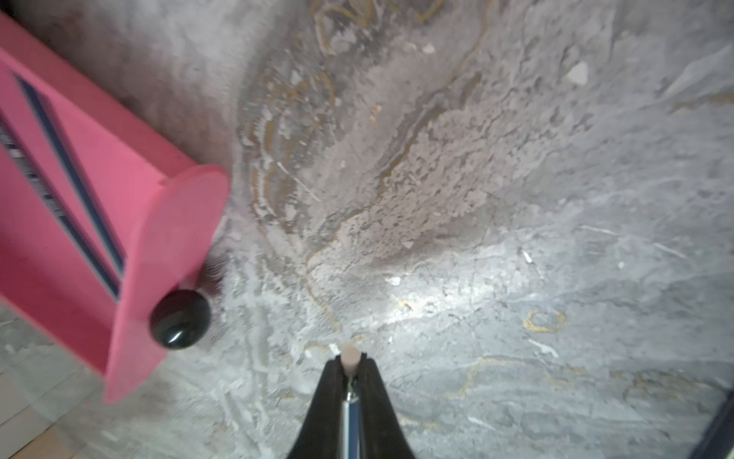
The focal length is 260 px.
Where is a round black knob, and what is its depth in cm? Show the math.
Pixel: (182, 313)
Edge pixels: (161, 300), (199, 339)
Size in pixels = sqrt((199 - 161)^2 + (339 - 300)^2) = 54 px
Real size ≈ 2.8 cm
Depth = focal length * real size / size in pixels = 260 * 2.8 / 54 = 13.5 cm
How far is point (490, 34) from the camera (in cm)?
8.3
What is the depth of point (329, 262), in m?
0.131
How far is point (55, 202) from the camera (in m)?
0.167
